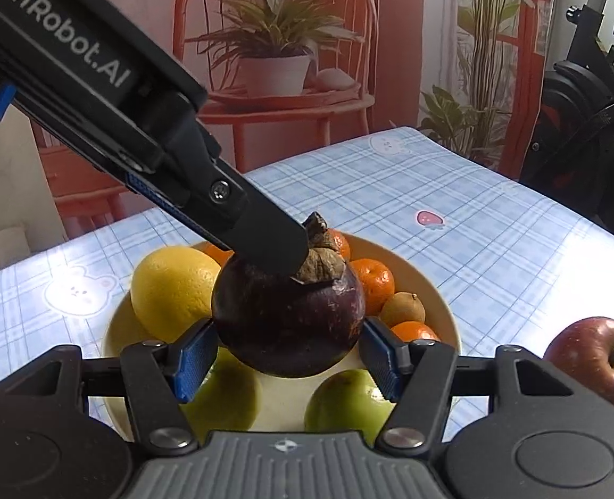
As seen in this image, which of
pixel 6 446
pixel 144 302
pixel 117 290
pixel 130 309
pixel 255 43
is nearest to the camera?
pixel 6 446

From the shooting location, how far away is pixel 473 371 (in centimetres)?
8.8

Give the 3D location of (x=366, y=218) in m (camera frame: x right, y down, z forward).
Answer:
(0.053, -0.027, 0.350)

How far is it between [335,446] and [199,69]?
77.6 cm

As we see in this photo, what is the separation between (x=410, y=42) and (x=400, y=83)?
98 millimetres

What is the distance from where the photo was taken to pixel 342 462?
0.176ft

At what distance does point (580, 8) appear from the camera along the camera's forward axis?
29.01 inches

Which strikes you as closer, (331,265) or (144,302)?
(331,265)

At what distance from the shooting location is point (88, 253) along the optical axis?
12.11 inches

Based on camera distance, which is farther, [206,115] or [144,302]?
[206,115]

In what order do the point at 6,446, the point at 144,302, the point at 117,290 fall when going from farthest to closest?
the point at 117,290 > the point at 144,302 > the point at 6,446

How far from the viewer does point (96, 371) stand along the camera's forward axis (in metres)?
0.081

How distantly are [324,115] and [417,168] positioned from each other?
17.41 inches

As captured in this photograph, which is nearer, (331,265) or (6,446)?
(6,446)

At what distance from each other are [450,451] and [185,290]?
6.70 inches

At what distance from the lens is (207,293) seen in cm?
20.6

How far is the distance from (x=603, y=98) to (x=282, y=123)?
840mm

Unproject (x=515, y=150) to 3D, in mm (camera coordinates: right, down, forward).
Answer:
(595, -268, 987)

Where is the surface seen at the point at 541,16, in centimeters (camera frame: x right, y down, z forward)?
(61.9, -58.3, 75.7)

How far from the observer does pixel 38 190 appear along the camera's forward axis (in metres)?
1.030

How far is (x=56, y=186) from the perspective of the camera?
74.3 centimetres

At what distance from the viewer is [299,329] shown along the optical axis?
0.123 m

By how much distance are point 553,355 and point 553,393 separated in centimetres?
13.2
